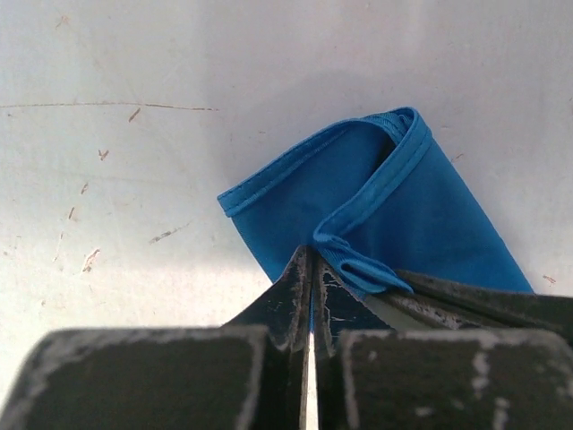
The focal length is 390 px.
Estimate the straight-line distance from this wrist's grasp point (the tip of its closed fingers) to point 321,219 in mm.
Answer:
17

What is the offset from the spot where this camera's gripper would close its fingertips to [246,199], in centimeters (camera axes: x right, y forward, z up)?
(-2.6, 0.1, 2.4)

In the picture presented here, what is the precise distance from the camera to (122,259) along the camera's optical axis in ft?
0.528

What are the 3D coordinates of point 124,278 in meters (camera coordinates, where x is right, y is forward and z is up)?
(-0.066, 0.163, -0.026)

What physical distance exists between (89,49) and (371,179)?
0.111 meters

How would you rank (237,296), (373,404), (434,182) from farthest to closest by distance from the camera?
1. (237,296)
2. (434,182)
3. (373,404)

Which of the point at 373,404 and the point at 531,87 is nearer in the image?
the point at 373,404

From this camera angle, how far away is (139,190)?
0.508 ft

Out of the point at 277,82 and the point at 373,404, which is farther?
the point at 277,82

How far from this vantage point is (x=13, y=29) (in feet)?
0.462

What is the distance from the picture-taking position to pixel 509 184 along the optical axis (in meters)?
0.159

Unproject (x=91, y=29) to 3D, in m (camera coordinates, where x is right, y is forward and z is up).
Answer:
(-0.068, 0.141, 0.066)

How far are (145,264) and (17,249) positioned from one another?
4.8 centimetres

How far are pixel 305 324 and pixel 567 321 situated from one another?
61 millimetres

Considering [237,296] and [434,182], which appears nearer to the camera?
[434,182]

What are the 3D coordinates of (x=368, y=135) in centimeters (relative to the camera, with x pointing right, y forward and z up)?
(3.1, 14.4, 3.0)

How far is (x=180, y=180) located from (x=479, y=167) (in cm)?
12.3

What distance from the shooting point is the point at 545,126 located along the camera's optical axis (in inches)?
6.05

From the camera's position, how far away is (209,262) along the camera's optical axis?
0.533ft

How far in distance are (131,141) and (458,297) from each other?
0.418ft

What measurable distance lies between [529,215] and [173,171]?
15.3 centimetres

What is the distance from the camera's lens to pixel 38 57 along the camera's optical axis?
0.469ft

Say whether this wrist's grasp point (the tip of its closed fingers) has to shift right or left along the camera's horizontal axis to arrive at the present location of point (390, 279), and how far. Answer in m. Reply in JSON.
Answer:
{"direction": "right", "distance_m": 0.023}

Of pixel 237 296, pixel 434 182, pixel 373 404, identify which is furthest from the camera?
pixel 237 296

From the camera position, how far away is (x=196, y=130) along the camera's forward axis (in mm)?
150

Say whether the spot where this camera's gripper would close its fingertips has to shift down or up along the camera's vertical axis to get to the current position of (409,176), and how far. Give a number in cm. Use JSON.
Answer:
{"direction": "up", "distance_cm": 3.3}

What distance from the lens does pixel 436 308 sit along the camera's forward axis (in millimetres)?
109
